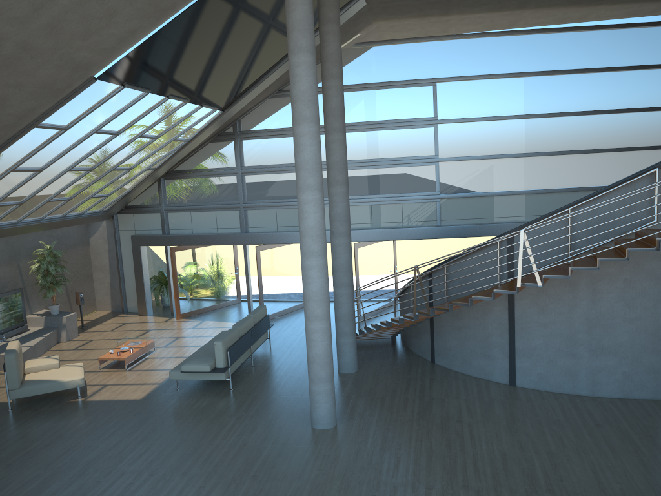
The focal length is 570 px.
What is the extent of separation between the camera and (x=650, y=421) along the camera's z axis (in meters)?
8.03

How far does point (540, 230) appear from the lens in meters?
8.97

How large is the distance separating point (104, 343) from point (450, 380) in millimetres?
8243

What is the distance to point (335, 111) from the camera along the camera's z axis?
9.99m

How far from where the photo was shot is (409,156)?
45.4 ft

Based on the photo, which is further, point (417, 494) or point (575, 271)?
point (575, 271)

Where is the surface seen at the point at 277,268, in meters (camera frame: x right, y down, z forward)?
(-1.40, 0.55, 15.04)

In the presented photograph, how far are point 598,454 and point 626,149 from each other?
880 cm

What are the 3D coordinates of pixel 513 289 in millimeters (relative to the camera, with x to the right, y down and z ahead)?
(2629, 598, 8225)

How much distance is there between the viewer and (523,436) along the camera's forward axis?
25.5 ft

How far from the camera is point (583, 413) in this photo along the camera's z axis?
8.39 metres

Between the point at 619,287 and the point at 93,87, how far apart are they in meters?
8.39

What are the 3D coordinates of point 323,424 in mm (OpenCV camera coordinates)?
(-108, 2572, 8339)

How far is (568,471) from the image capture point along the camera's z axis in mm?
6858

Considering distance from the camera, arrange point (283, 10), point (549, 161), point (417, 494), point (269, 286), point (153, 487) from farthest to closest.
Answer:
point (269, 286)
point (549, 161)
point (283, 10)
point (153, 487)
point (417, 494)

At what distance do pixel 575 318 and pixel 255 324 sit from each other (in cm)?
605

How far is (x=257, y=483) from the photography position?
22.9 ft

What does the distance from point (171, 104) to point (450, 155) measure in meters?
6.58

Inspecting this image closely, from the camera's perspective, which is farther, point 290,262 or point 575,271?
point 290,262

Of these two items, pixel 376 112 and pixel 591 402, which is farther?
pixel 376 112

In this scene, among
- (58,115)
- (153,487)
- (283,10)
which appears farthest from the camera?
(283,10)

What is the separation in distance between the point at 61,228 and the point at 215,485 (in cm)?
1097

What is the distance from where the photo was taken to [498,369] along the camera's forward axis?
9720 mm
